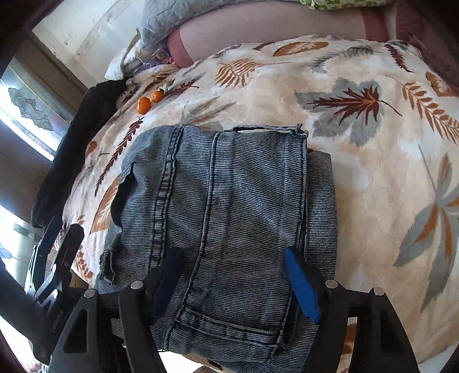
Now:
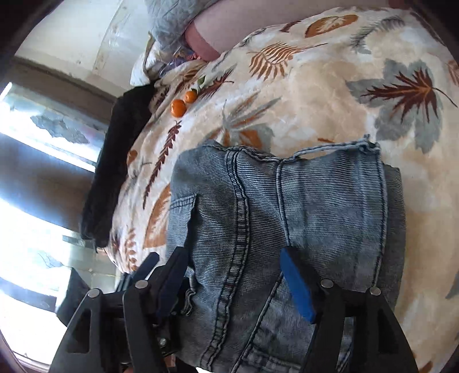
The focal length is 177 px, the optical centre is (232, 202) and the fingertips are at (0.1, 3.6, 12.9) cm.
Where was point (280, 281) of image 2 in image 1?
[206, 241]
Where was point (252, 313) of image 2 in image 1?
[183, 273]
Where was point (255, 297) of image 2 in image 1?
[184, 255]
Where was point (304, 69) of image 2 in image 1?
[261, 80]
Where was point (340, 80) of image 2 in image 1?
[291, 91]
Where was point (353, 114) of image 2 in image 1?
[296, 116]
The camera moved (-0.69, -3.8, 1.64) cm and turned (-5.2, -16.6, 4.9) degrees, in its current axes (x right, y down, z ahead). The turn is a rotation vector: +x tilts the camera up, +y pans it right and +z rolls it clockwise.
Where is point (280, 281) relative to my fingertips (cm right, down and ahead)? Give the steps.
Same point in image 1: (206, 241)
Lens distortion: too large to triangulate
Depth ≈ 11.1 cm
Right of the camera ≈ 3.4 cm
Down from the camera ≈ 5.5 cm
Offset = (right, down, depth) − fingertips = (3.4, 5.5, 11.1) − (0.1, 3.6, 12.9) = (3.3, 1.9, -1.8) cm
Between the fingers? maybe
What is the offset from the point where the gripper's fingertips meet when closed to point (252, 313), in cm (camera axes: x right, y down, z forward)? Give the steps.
Same point in image 1: (183, 273)
Lens distortion: too large to triangulate
Depth ≈ 11.0 cm
Right of the camera ≈ 1.5 cm
Down from the camera ≈ 8.1 cm
Offset = (right, down, depth) − fingertips = (1.5, 8.1, 11.0) − (0.1, 3.6, 12.9) = (1.4, 4.5, -1.9) cm
Between the fingers? no
